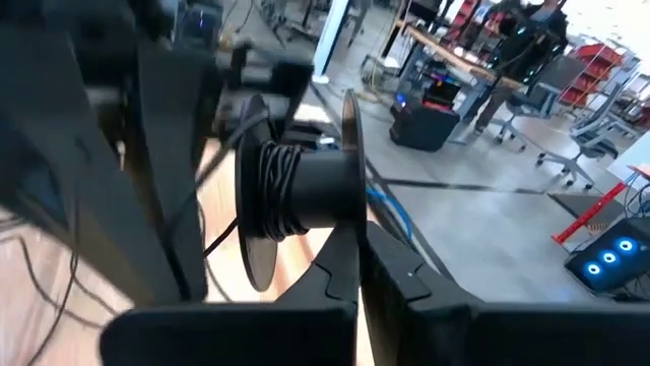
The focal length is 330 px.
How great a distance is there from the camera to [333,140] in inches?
24.93

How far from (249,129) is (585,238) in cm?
344.3

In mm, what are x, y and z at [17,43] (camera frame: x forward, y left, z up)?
(80, 75, 34)

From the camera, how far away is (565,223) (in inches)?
113.47

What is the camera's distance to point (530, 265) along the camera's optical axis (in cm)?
215.6

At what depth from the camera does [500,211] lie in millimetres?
2596

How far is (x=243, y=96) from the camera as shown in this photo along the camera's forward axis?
0.156 meters

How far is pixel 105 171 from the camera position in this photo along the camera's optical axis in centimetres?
8.0

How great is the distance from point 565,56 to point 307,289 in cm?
448.2

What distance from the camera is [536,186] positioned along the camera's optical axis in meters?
3.332

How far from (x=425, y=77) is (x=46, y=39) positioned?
3.474 m

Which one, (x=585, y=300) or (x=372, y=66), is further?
(x=372, y=66)

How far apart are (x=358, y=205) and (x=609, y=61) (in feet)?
18.423

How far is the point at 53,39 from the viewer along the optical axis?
0.281 ft

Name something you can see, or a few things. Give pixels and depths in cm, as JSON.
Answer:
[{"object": "black spool", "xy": [300, 193], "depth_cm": 11.6}]

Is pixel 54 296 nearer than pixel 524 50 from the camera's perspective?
Yes

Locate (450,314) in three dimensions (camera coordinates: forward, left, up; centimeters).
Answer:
(4.4, -1.7, -1.8)

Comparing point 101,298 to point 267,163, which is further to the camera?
point 101,298
